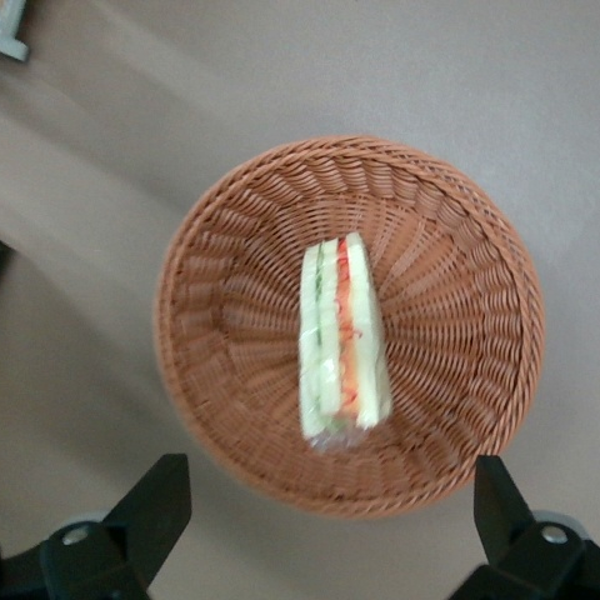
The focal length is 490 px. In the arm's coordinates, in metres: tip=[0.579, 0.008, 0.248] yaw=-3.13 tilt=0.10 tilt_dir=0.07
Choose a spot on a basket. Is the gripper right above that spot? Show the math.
Basket: pixel (456, 281)
Where the gripper would land: (375, 344)
Offset right in the image: about 0.059 m
Offset up in the image: about 0.031 m
Image right, in the arm's axes = (cos(yaw), sin(yaw)) = (cos(-3.13), sin(-3.13)) = (-1.000, -0.012)
Image up, in the arm's axes = (-sin(yaw), cos(yaw)) = (0.012, -1.000)
Move = offset right * image right + offset up * image up = 0.059 * (-1.000, -0.012) + 0.031 * (0.012, -1.000) = (-0.059, -0.032) m
New position = tip + move = (0.579, 0.008) + (-0.059, -0.032) = (0.520, -0.024) m
Distance to move = sqrt((-0.059)^2 + (-0.032)^2) = 0.067 m
Lined up (within 0.02 m)? 0.067 >= 0.02, so no
